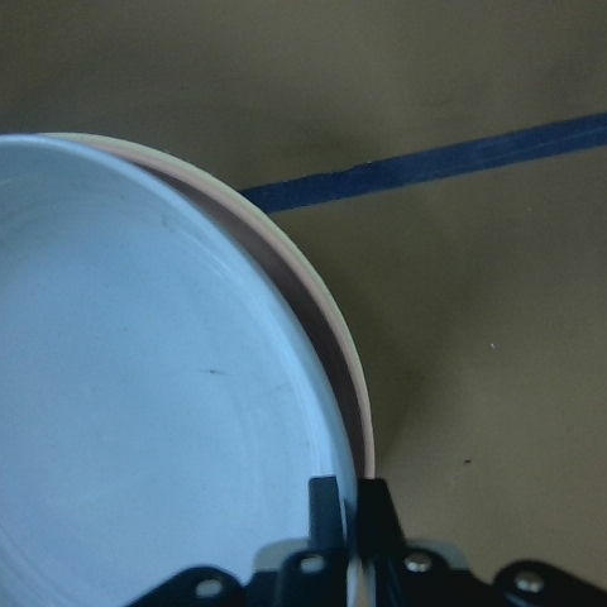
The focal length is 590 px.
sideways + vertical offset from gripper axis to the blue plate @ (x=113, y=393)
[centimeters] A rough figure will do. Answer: Move the gripper 8 centimeters left and 2 centimeters up.
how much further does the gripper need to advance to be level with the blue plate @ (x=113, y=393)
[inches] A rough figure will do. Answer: Approx. 2 inches.
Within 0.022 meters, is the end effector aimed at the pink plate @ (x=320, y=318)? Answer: No.
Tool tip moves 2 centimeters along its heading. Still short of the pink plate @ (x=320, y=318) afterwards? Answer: Yes.
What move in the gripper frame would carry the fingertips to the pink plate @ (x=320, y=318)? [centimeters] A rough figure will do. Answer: The fingertips will meet the pink plate @ (x=320, y=318) after a gripper-frame move of 1 centimeter left, 5 centimeters up and 3 centimeters forward.
